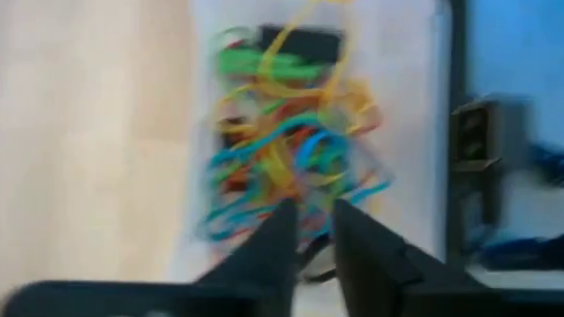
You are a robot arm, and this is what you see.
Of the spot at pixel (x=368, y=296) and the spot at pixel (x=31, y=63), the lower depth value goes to the spot at pixel (x=368, y=296).
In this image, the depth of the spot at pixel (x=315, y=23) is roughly 26.0 centimetres.
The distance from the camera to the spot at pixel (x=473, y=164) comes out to 22.9 centimetres.
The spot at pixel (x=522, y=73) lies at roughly 27.2 centimetres from the camera.
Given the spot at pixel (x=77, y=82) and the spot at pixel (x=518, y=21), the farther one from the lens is the spot at pixel (x=518, y=21).
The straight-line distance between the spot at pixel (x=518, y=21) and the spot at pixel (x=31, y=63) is 38.0 centimetres.
